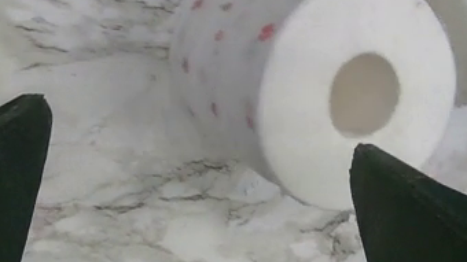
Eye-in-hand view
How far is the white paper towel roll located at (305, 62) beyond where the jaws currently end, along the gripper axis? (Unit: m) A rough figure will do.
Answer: Around 0.07 meters to go.
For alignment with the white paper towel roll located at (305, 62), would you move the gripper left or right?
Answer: For the white paper towel roll located at (305, 62), it's right.
